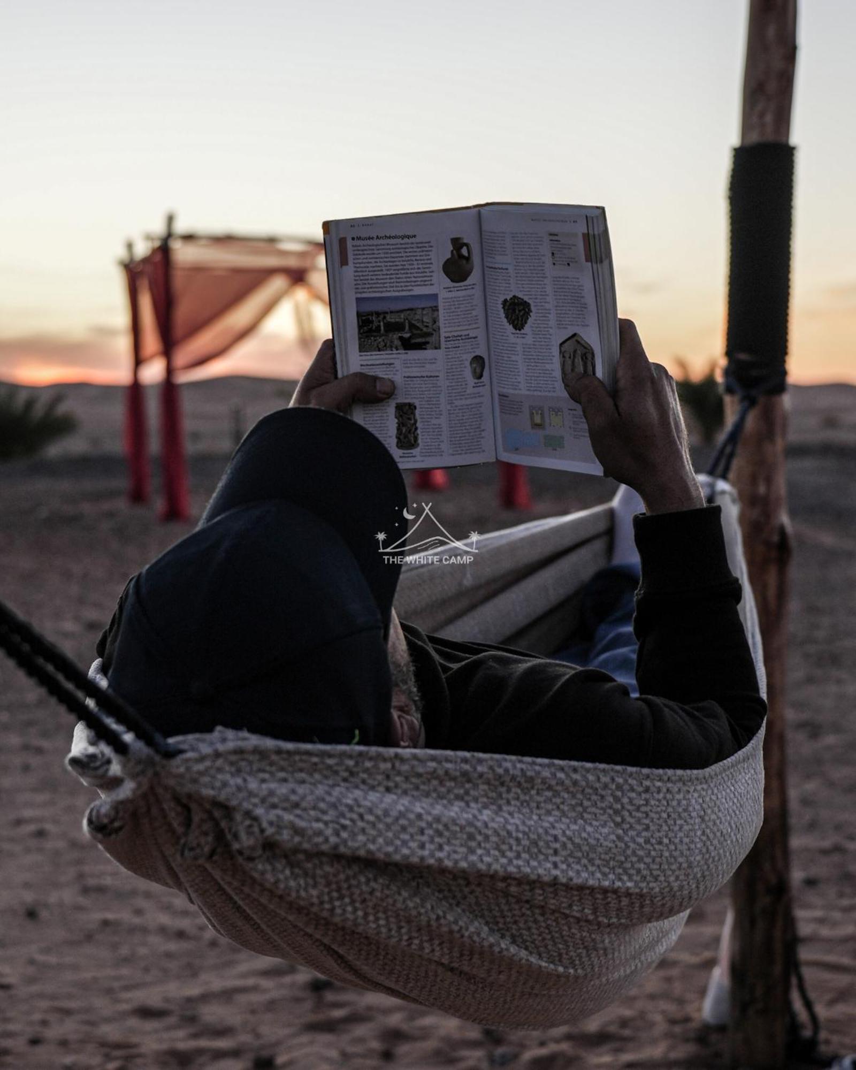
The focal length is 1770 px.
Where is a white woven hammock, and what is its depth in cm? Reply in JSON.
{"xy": [443, 827], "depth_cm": 121.8}
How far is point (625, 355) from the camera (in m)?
1.376
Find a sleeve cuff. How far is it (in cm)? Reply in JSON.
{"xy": [681, 551], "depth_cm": 134.5}
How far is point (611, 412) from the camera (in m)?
1.359
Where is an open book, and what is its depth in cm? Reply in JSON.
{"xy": [476, 328], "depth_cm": 141.3}
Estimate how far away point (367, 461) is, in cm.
127.0
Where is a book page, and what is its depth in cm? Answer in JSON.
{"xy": [544, 326], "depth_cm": 139.1}
